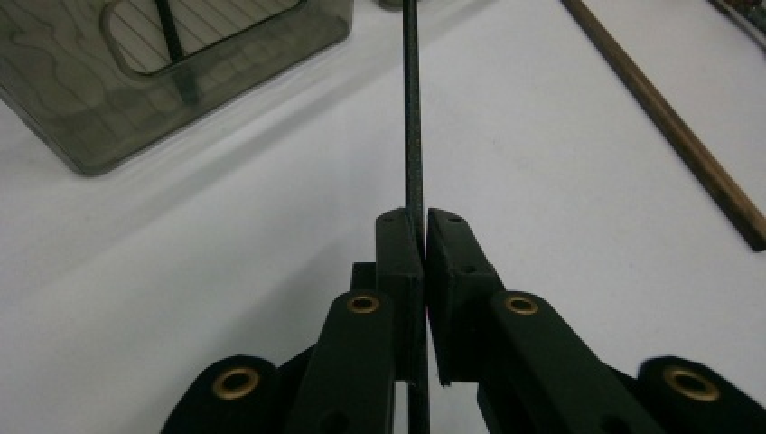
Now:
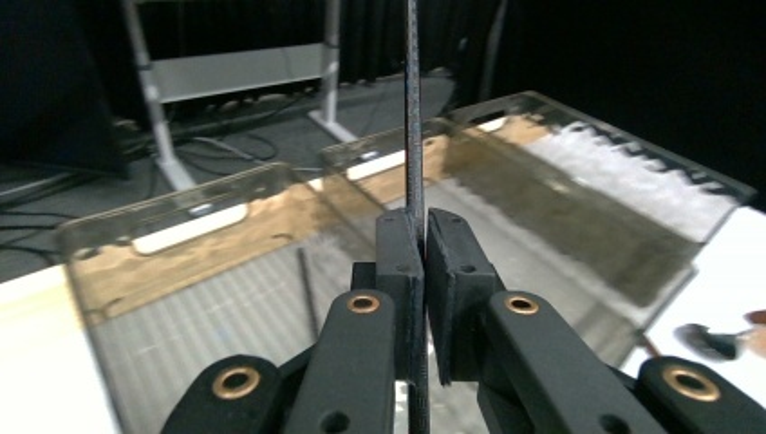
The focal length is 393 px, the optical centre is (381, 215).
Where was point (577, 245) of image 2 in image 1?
out of view
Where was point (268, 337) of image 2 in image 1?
out of view
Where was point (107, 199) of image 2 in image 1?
out of view
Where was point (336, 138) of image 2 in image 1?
out of view
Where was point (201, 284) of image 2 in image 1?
out of view
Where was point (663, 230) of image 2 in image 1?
out of view
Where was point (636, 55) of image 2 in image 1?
out of view
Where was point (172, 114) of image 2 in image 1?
out of view
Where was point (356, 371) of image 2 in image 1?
on the gripper
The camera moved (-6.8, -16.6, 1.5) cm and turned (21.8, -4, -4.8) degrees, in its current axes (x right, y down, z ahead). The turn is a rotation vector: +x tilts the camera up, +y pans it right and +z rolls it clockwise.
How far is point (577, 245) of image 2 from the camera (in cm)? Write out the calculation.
In image 1: out of view, so can't triangulate
Depth ≈ 35.2 cm
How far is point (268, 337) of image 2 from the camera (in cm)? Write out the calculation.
In image 1: out of view, so can't triangulate
Depth ≈ 27.3 cm
